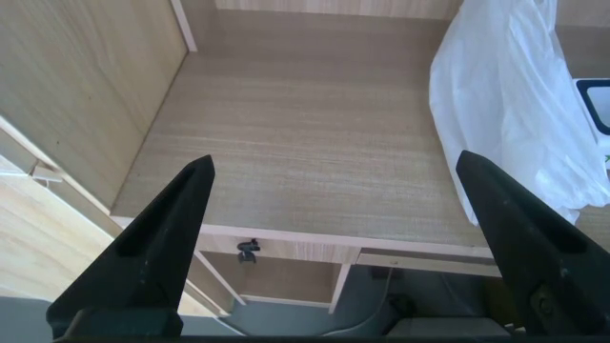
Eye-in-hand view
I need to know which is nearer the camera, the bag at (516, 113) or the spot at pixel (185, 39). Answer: bag at (516, 113)
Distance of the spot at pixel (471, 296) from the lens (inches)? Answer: 38.1
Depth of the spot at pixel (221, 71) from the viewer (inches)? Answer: 19.8
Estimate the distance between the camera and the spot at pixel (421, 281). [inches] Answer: 39.1
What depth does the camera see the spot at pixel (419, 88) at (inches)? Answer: 19.3
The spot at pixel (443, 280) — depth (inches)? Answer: 39.3
